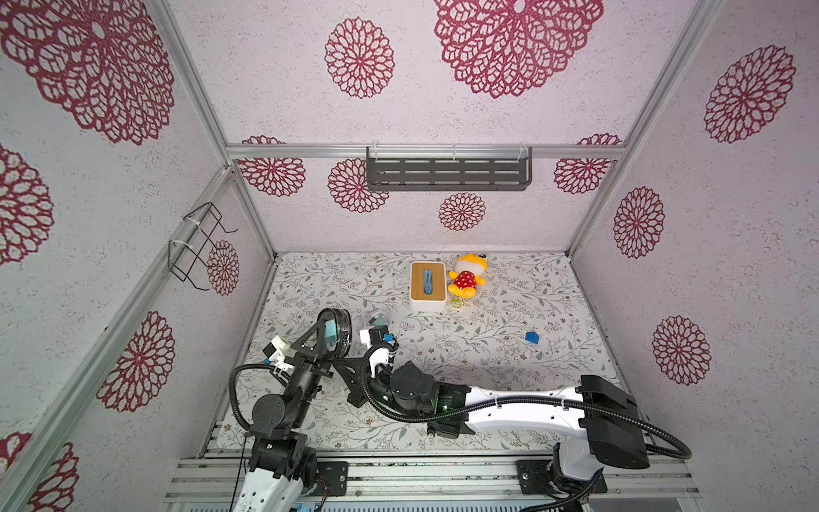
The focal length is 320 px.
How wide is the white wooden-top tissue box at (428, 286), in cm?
12.8
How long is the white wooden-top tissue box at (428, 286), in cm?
19.1
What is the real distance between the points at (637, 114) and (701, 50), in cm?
16.5
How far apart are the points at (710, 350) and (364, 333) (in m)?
0.780
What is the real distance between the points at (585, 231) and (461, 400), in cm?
93.7
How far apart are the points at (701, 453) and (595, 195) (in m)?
0.772
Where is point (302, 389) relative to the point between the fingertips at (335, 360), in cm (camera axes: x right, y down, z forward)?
-5.6, 4.7, -3.5
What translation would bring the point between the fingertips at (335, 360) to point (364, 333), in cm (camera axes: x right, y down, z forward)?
6.8, -6.6, -6.1
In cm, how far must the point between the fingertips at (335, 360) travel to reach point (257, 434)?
18.6
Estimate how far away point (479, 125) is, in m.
0.908
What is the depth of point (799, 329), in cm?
55.5
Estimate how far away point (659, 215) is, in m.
0.859
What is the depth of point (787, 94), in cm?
56.8
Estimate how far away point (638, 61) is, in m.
0.788
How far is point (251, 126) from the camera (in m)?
0.905
